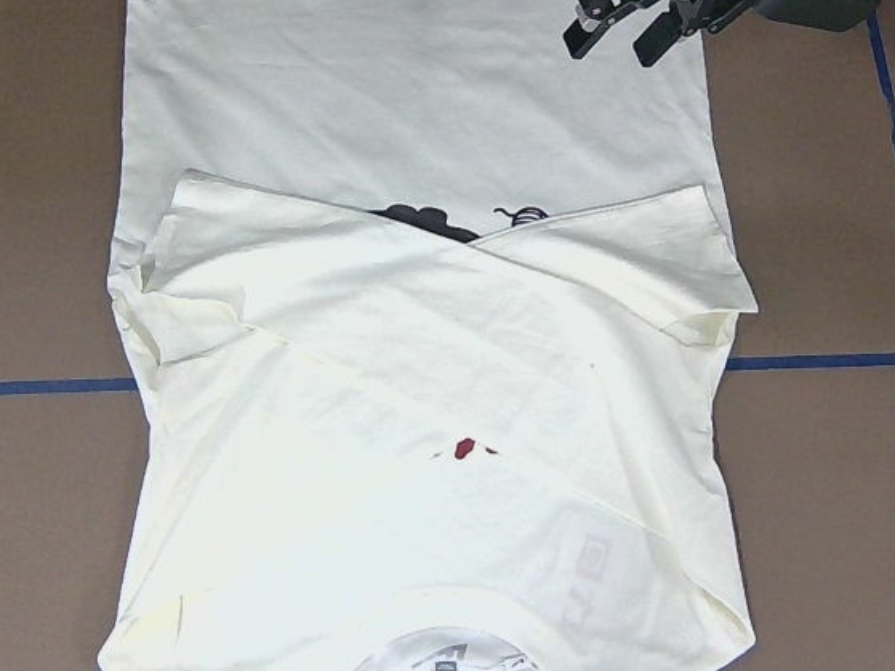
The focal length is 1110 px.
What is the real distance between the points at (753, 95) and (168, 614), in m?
0.616
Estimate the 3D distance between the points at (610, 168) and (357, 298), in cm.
23.6
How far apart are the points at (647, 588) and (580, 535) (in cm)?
5.9
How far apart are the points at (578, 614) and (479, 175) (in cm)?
34.6
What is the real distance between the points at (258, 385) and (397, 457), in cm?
11.5
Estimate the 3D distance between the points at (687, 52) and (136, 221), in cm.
48.2
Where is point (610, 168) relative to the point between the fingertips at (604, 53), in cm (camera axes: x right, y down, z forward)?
1.9, 7.2, 14.8
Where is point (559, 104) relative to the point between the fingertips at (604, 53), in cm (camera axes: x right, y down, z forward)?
-2.3, 1.7, 16.7
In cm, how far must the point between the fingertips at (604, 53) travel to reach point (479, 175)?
17.8
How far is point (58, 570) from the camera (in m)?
0.765
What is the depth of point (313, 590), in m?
0.763
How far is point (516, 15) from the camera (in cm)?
97.4
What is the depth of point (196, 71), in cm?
92.9
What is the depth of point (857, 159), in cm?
92.9
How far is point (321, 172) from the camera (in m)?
0.894
